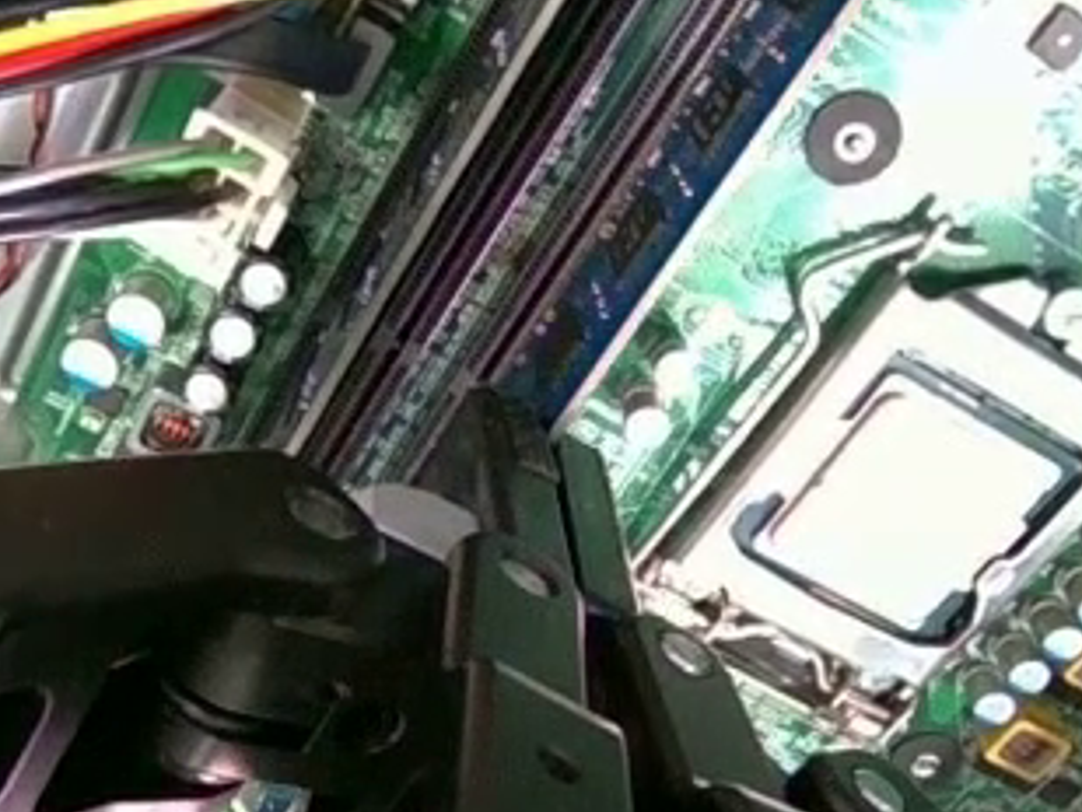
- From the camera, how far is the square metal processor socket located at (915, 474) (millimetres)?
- about 196 millimetres
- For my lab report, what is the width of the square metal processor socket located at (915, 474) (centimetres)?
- about 5.6 centimetres
